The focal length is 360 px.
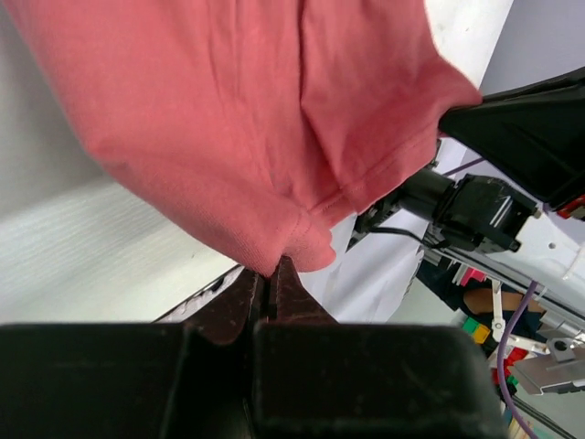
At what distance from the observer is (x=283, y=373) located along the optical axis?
0.032m

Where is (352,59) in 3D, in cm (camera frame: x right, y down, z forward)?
(4.2, -10.3, 22.5)

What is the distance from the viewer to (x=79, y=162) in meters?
0.156

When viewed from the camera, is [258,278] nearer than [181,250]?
Yes

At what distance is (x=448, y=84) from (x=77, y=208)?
21.6cm

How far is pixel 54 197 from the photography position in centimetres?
15.5

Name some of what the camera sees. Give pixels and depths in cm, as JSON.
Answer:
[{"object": "shirt", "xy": [257, 119], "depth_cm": 20.8}]

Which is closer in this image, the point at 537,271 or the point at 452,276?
the point at 537,271

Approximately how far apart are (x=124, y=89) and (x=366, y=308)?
680 mm

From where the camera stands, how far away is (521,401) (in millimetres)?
2384

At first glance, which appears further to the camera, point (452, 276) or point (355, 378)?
point (452, 276)

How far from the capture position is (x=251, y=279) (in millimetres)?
113

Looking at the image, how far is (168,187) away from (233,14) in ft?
0.333

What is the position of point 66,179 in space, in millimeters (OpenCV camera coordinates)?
(-96, -19, 155)

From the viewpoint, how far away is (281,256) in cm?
14.0

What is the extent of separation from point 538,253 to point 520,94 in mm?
254

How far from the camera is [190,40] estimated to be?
162 millimetres

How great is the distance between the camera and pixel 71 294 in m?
0.186
